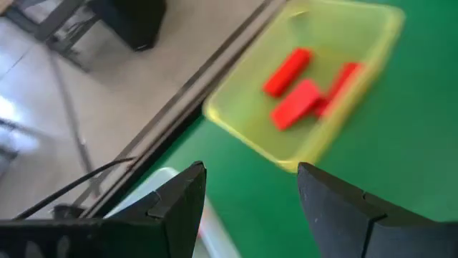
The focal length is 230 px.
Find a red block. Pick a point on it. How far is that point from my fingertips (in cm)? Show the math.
Where the fingertips would meet: at (252, 171), depth ≈ 11.0 cm
Red block: at (296, 61), depth ≈ 29.7 cm
Ahead = object depth − fingertip depth = 29.7 − 11.0 = 18.7 cm
Right of the fingertips ≈ 7.4 cm
Down from the fingertips ≈ -10.8 cm
Straight-line distance = √(ahead² + right² + down²) = √(18.7² + 7.4² + (-10.8)²) = 22.8 cm
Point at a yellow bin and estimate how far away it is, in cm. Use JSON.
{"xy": [347, 31], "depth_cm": 26.4}
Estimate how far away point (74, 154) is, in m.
1.990
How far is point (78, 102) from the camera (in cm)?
236.7
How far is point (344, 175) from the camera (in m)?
0.235
